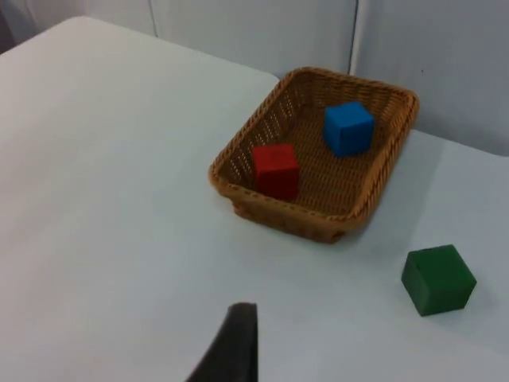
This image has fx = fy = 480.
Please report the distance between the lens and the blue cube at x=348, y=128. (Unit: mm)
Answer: Approx. 633 millimetres
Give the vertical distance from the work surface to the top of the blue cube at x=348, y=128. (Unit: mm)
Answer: Approx. 64 millimetres
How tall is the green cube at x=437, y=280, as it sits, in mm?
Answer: Approx. 50 millimetres
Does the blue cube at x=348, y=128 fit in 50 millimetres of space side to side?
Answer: No
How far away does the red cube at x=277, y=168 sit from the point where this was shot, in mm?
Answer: Approx. 576 millimetres
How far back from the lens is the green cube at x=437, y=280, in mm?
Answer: Approx. 477 millimetres
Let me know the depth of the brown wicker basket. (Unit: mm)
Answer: Approx. 612 millimetres
